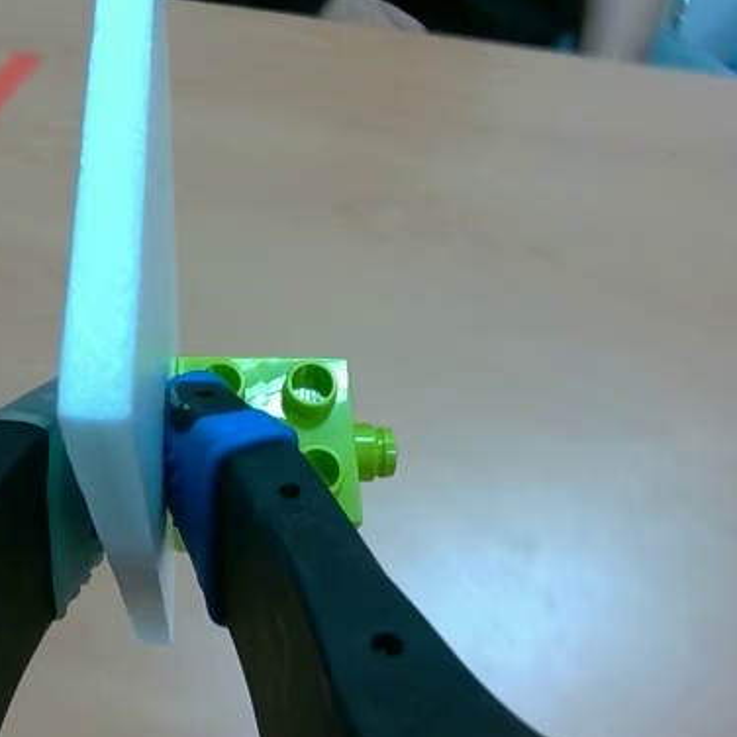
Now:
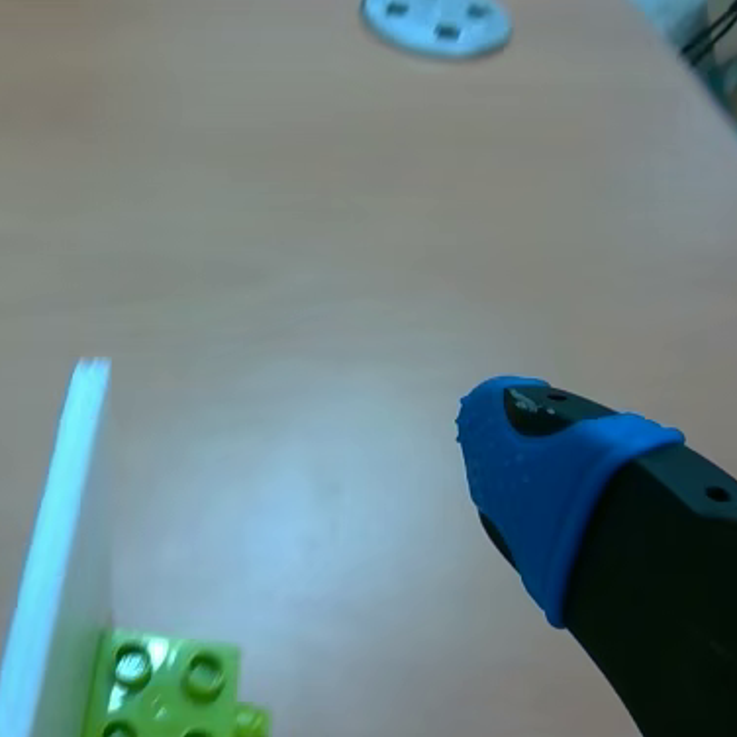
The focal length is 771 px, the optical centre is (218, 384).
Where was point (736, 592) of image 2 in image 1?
on the gripper
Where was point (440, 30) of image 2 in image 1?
out of view
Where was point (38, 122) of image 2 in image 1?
[471, 237]
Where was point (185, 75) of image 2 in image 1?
[606, 212]
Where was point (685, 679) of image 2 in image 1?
on the gripper
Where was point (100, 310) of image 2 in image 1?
[515, 423]
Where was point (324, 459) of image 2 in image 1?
[705, 609]
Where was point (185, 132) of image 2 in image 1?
[602, 269]
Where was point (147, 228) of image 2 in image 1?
[562, 355]
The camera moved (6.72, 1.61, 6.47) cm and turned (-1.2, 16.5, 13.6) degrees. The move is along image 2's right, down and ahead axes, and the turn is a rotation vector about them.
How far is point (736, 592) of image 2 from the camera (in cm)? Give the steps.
Match in image 1: it moves with the camera, so can't triangulate
Depth ≈ 6.8 cm
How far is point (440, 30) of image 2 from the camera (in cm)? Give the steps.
Match in image 1: out of view, so can't triangulate
Depth ≈ 37.7 cm
